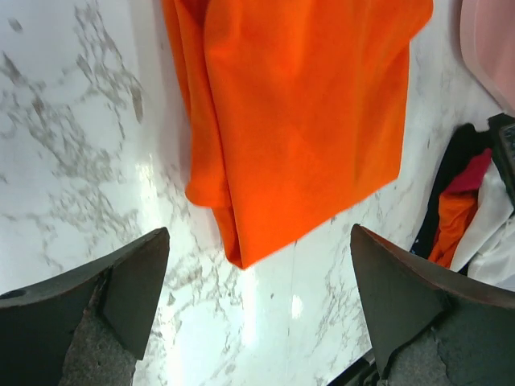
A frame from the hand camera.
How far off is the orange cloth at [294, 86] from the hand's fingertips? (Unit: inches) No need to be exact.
4
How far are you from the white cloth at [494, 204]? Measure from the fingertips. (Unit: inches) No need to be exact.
17
